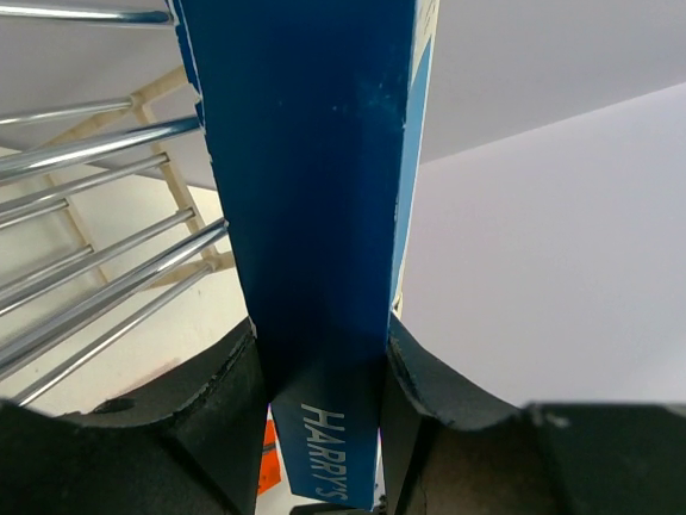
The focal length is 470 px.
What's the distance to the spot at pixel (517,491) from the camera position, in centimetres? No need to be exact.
4 centimetres
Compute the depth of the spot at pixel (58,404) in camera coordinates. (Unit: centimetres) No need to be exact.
50 centimetres
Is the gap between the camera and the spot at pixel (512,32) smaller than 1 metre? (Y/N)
Y
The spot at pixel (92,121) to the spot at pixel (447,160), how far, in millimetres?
603 millimetres
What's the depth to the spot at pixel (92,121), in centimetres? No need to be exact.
47 centimetres
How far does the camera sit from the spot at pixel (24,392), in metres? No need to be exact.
0.30 metres
